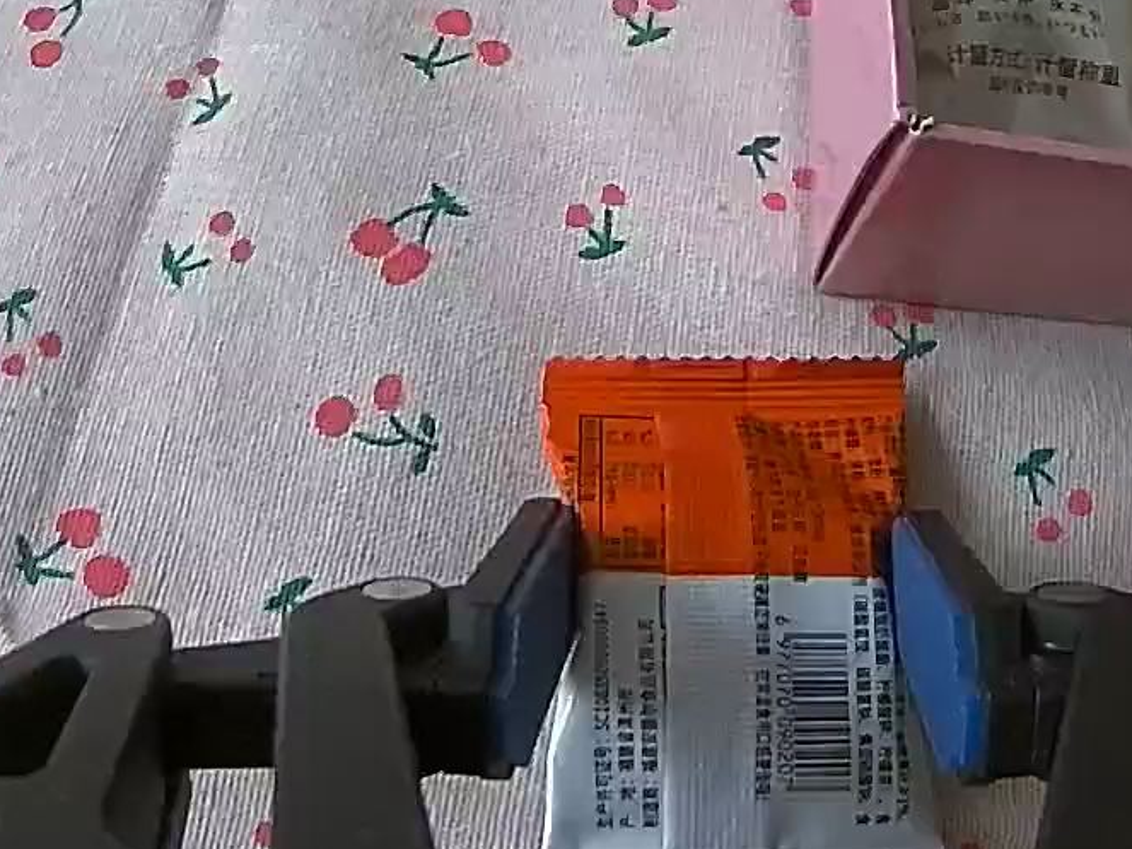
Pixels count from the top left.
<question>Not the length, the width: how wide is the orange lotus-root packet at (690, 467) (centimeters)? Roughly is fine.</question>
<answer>3 cm</answer>
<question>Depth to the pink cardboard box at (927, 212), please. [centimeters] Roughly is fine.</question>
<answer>16 cm</answer>
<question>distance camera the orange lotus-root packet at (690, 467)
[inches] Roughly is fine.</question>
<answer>6 in</answer>
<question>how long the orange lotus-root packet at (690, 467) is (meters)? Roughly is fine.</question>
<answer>0.04 m</answer>
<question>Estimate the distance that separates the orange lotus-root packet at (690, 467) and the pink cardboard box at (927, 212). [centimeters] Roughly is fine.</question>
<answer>4 cm</answer>
